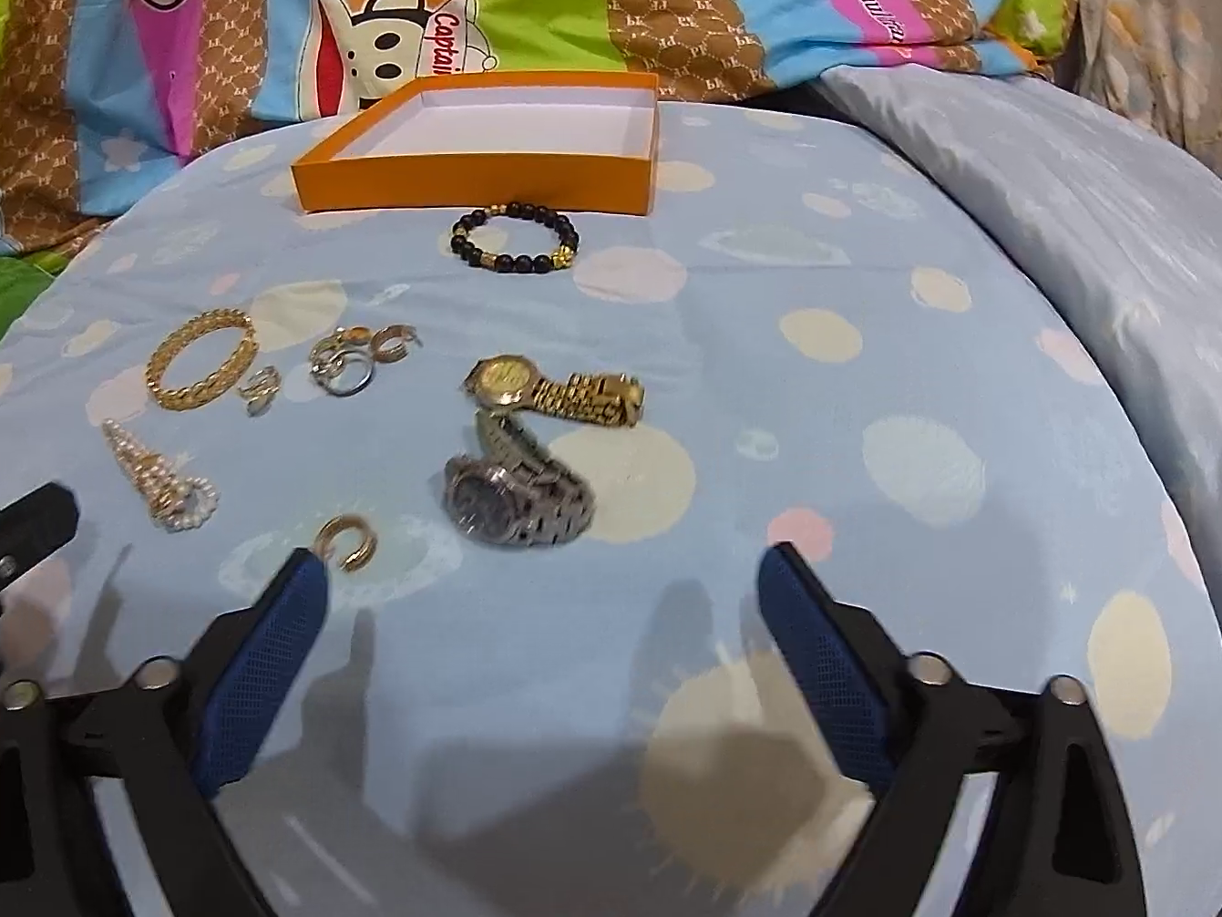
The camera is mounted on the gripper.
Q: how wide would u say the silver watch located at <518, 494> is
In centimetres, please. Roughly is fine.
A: Approximately 3 centimetres
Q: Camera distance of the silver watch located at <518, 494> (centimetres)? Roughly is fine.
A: Approximately 14 centimetres
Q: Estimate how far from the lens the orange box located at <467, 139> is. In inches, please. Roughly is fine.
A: Approximately 15 inches
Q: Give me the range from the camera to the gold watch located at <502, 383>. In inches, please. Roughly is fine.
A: Approximately 7 inches
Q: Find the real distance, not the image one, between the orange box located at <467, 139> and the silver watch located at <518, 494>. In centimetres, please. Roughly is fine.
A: Approximately 32 centimetres
